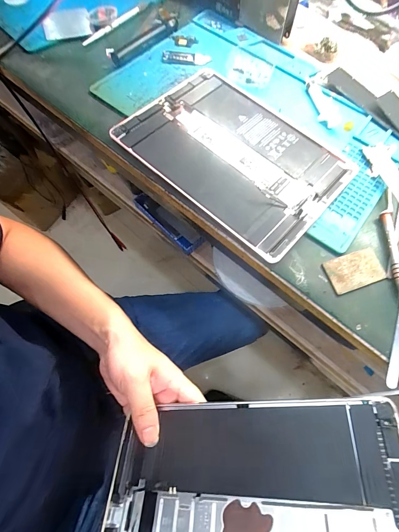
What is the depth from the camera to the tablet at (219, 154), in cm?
32.8
